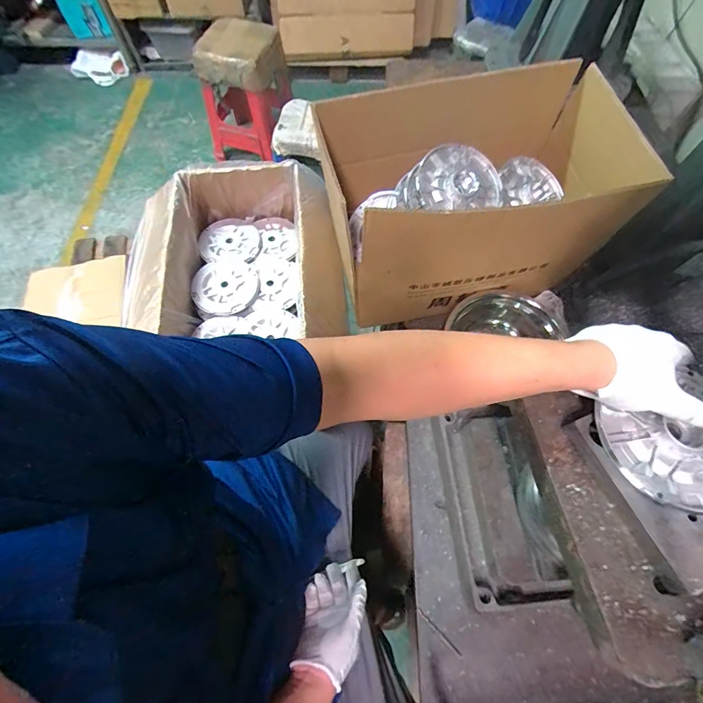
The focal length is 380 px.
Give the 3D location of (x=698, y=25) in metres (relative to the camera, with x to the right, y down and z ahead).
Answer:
(1.067, -1.001, 1.159)

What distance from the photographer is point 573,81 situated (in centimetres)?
63.2

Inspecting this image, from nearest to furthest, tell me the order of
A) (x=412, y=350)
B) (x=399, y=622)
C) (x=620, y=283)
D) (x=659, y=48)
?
(x=412, y=350), (x=620, y=283), (x=399, y=622), (x=659, y=48)

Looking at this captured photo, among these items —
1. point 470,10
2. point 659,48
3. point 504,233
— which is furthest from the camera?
point 470,10

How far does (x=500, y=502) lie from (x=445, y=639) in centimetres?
21.8

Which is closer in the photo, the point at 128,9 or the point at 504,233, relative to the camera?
the point at 504,233

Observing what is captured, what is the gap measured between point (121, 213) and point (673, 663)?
2.128m

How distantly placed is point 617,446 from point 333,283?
68.0cm

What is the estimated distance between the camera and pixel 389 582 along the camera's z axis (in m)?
1.012

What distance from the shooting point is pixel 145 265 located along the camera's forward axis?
731 millimetres

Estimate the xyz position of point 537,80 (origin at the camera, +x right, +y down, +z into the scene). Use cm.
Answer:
(31.1, -45.3, 63.1)

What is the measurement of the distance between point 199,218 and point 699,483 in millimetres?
911

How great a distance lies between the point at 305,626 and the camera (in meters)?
0.520

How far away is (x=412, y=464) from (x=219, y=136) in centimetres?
185.0

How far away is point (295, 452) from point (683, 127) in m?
1.527

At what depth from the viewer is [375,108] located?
0.629 metres

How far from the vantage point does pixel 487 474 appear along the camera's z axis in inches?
22.70

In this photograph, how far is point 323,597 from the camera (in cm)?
53.8

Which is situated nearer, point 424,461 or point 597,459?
point 597,459

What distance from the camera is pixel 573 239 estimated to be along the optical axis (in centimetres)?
61.9

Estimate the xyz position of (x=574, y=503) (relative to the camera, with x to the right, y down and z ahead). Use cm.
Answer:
(20.5, 14.0, 34.6)

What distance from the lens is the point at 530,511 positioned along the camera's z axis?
551 mm

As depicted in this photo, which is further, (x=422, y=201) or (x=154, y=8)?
(x=154, y=8)
